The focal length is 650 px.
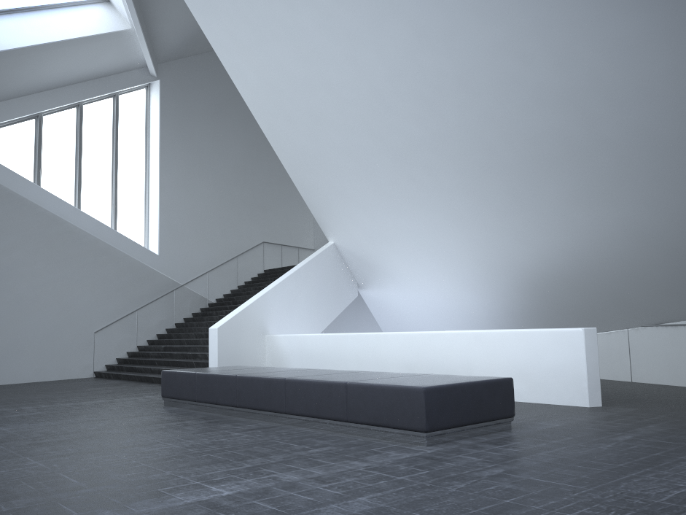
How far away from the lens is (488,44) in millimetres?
9400

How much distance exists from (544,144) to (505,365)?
3.54 m

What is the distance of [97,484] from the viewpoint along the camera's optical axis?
4.99 m

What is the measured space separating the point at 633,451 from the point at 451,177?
24.9 ft

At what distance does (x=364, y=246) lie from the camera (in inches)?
698

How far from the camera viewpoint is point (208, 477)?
5.15 m

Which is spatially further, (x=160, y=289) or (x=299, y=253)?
(x=299, y=253)

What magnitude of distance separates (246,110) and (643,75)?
18.7 metres

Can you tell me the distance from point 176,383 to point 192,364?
5558 millimetres

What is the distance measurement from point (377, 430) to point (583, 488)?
2.63 meters

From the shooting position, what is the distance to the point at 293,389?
7.86 meters

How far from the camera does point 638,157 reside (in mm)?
9303

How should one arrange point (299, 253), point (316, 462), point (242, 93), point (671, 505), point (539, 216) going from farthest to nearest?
point (299, 253)
point (242, 93)
point (539, 216)
point (316, 462)
point (671, 505)

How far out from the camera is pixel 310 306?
56.5ft

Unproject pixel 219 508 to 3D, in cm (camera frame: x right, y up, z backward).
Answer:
(-80, -164, -421)

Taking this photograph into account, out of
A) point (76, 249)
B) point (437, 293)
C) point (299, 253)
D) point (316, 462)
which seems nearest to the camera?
point (316, 462)

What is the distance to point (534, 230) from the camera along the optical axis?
1226 cm

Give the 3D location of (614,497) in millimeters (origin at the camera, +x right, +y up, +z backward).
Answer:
(1783, -1575, -4242)

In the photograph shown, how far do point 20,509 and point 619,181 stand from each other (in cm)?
895

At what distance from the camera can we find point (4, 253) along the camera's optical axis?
16.6 metres

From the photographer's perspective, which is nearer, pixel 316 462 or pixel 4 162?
pixel 316 462

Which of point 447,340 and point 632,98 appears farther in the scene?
point 447,340

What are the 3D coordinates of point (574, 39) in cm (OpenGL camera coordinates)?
(301, 285, -843)
